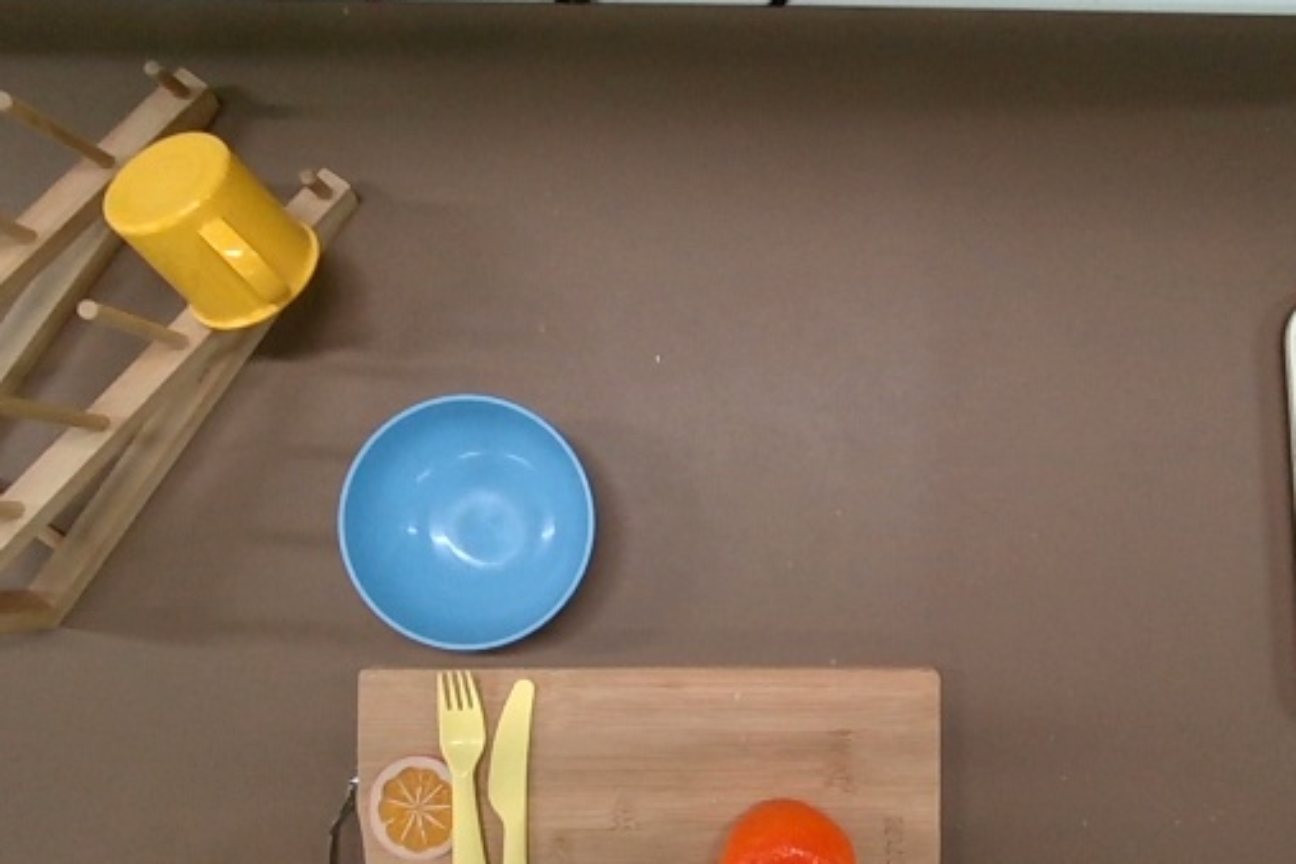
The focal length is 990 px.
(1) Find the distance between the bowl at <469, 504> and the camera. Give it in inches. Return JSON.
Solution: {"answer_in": 21.8}
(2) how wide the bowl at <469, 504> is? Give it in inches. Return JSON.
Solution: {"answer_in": 5.2}
